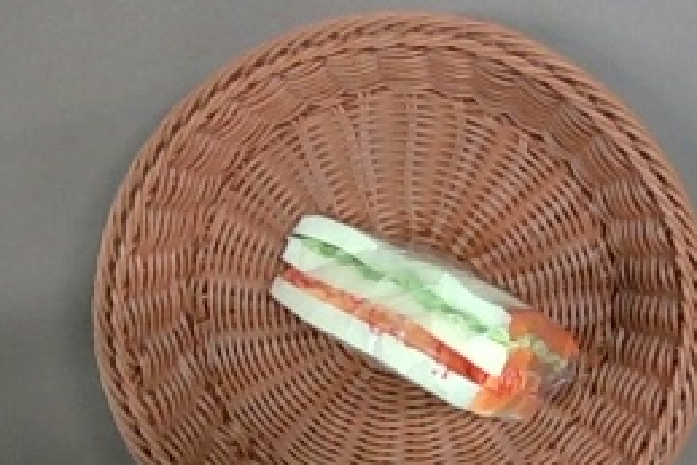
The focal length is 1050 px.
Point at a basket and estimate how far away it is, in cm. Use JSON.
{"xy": [211, 331], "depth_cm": 54.6}
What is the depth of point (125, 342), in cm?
51.0
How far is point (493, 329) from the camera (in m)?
0.427
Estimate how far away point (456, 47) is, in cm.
48.1
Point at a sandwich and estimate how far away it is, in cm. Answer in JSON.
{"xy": [421, 313], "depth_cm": 44.9}
